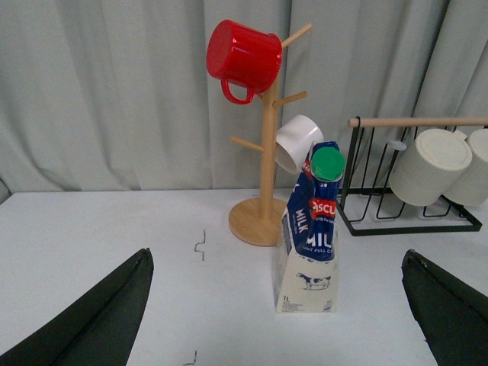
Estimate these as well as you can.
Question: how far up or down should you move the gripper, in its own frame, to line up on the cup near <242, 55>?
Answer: up: 2.9 cm

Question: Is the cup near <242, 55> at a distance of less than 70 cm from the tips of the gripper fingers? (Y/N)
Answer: Y

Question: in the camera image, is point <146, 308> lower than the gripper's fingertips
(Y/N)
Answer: Y

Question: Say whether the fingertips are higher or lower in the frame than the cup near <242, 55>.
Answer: lower

